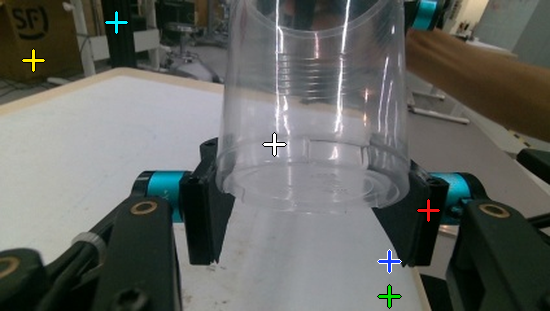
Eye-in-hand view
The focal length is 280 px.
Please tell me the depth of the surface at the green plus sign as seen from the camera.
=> Approx. 21.9 centimetres
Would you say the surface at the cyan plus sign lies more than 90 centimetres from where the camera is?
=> Yes
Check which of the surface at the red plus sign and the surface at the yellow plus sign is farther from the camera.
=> The surface at the yellow plus sign
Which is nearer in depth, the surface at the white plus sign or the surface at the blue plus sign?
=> The surface at the white plus sign
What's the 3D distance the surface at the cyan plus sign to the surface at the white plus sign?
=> Approx. 137.3 centimetres
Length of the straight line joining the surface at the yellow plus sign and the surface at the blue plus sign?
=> Approx. 254.8 centimetres
